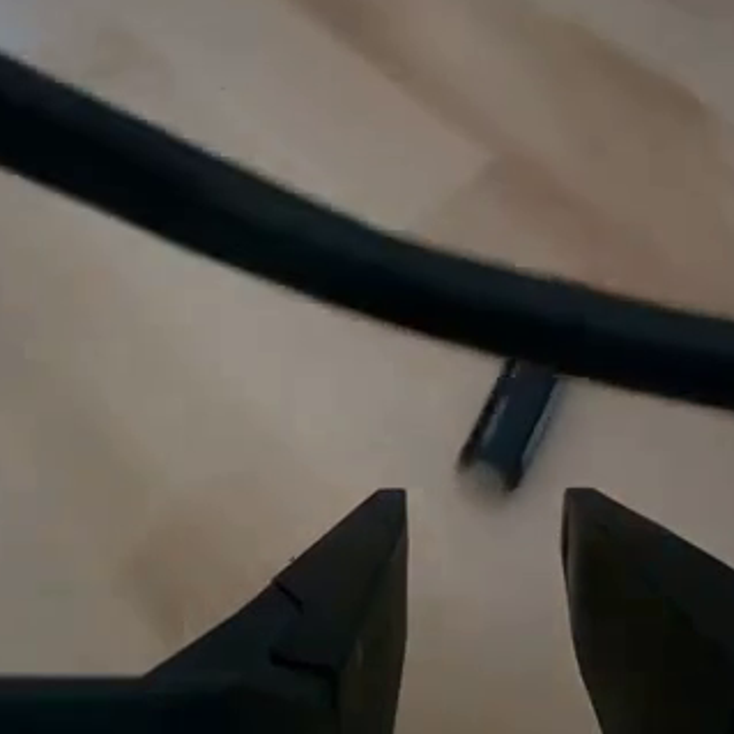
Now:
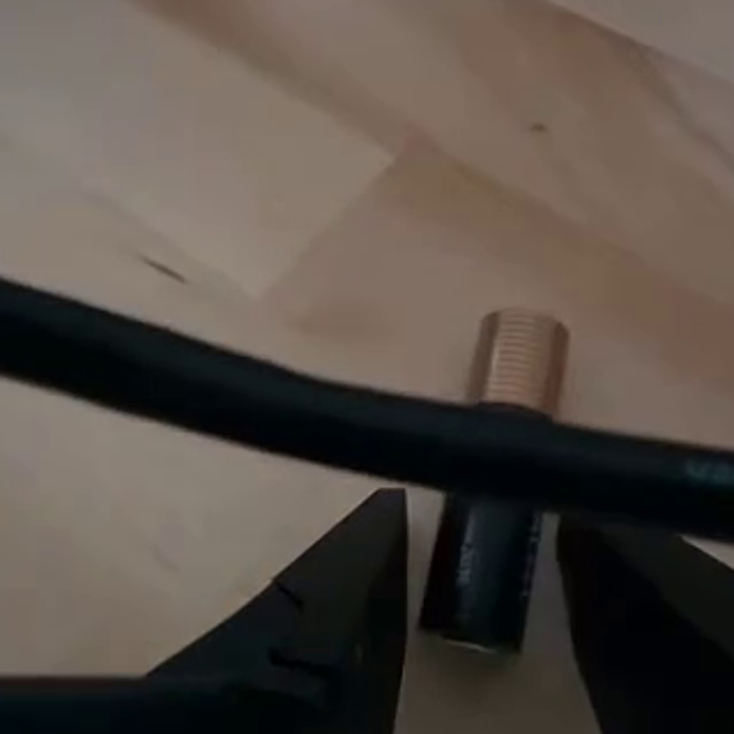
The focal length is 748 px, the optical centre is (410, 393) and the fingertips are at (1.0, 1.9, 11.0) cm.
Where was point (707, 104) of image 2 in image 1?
out of view
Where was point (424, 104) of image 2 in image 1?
[521, 123]
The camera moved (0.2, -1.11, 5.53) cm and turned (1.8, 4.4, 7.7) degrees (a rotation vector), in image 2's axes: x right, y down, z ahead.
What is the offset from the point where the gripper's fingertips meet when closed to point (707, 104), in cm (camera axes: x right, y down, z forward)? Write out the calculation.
In image 1: out of view, so can't triangulate
Depth by eye: about 14.3 cm
Right of the camera = (x - centre x) * depth / focal length = (707 - 410) * 14.3 / 748 = 5.7 cm
Down from the camera = (y - centre y) * depth / focal length = (104 - 393) * 14.3 / 748 = -5.5 cm
Offset = (right, down, depth) - fingertips = (5.7, -5.5, 14.3) - (1.0, 1.9, 11.0) = (4.7, -7.4, 3.3) cm
Between the fingers? no
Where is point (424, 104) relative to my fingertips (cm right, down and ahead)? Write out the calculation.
In image 1: (521, 123)
Lens distortion: small
Without the rotation = (521, 123) rotated by (-1.8, -4.4, -7.7) degrees = (427, 143)
Shift in y = 143 - 104 = 39 px
Pixels from centre = 143 - 393 = -250 px
Depth = (focal length * move down - pixels from centre * move ahead) / shift = (748 * (-1.11) - (-250) * 5.53) / 39 = (-830.28 - (-1382.5)) / 39 = 552.22 / 39 = 14.2 cm
Right of the camera = (x - centre x) * depth / focal length = (424 - 410) * 14.2 / 748 = 0.3 cm
Down from the camera = (y - centre y) * depth / focal length = (104 - 393) * 14.2 / 748 = -5.5 cm
Offset = (right, down, depth) - fingertips = (0.3, -5.5, 14.2) - (1.0, 1.9, 11.0) = (-0.7, -7.4, 3.2) cm
Between the fingers? no
